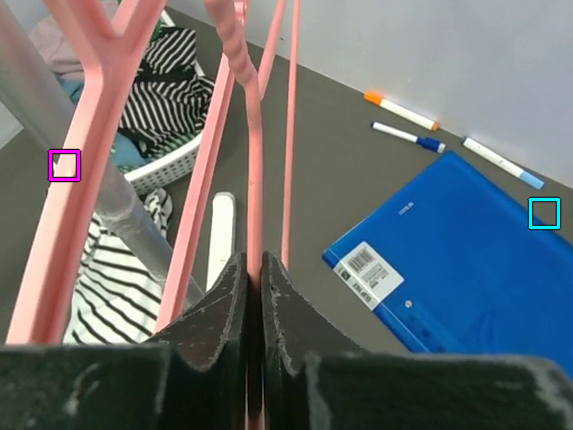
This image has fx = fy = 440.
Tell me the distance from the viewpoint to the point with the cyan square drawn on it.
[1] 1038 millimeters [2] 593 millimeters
[2] 593 millimeters
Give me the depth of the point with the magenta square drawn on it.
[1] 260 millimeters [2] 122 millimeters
[2] 122 millimeters
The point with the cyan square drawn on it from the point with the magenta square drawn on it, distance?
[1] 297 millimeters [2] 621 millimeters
[2] 621 millimeters
